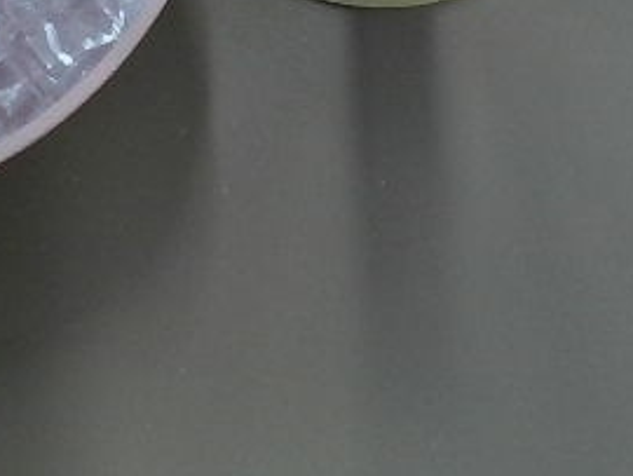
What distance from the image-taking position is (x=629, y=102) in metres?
0.352

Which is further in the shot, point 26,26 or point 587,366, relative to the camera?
point 587,366

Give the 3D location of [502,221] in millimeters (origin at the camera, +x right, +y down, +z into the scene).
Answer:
(57, -5, 344)

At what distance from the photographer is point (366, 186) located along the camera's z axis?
339 mm

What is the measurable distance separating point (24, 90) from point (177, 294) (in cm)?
9.4

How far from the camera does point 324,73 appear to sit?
0.339 meters

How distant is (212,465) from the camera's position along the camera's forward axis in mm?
326

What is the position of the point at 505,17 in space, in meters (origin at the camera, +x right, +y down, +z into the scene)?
(0.058, -0.068, 0.349)

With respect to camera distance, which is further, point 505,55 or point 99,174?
point 505,55

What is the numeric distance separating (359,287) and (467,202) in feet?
0.140

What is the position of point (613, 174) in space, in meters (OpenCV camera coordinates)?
(0.091, -0.019, 0.350)

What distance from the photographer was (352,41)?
34.1 cm

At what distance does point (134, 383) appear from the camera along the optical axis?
12.75 inches

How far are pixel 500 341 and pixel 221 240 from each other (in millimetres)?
91

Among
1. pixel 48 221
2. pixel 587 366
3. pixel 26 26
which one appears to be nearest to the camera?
pixel 26 26

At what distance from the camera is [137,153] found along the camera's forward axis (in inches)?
12.95

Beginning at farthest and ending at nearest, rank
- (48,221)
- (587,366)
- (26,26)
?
1. (587,366)
2. (48,221)
3. (26,26)

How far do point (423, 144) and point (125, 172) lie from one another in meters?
0.092

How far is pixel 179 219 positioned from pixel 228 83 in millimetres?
45

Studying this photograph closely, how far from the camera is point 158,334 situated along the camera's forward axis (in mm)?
326

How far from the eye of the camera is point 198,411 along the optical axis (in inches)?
12.84

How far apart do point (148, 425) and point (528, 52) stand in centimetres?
16.5
